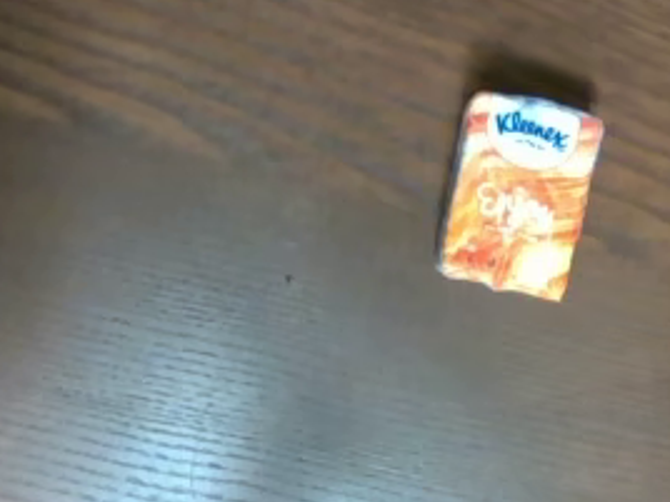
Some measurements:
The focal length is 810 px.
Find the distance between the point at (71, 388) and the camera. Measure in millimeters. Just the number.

352

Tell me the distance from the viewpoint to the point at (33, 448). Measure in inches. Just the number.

14

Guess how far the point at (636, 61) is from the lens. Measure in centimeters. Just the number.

33

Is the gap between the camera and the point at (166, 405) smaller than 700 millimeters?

Yep.

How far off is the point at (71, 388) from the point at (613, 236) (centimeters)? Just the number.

23

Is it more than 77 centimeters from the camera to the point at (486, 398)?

Nope.

